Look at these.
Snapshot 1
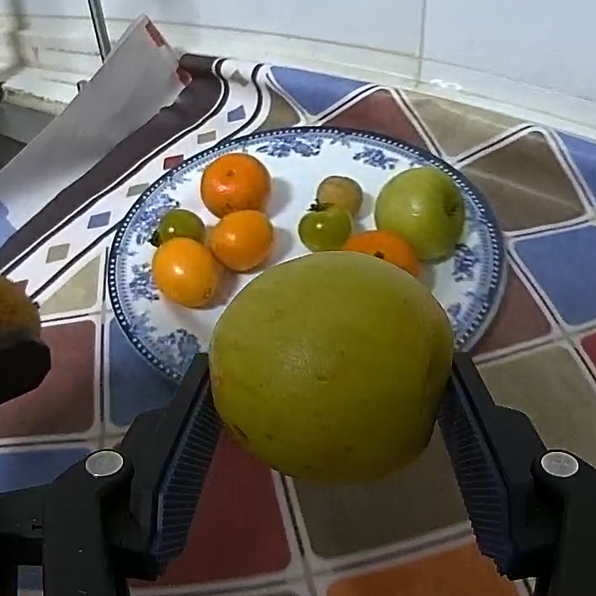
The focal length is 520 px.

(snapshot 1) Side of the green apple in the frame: right.
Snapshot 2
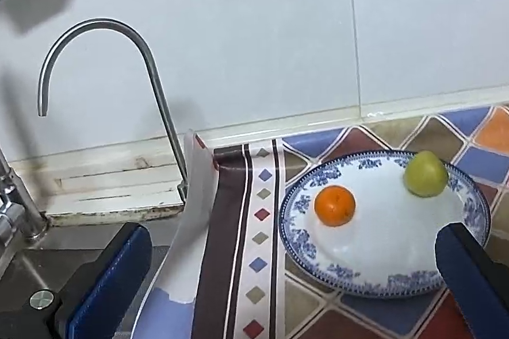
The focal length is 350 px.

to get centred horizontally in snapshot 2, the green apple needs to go left.
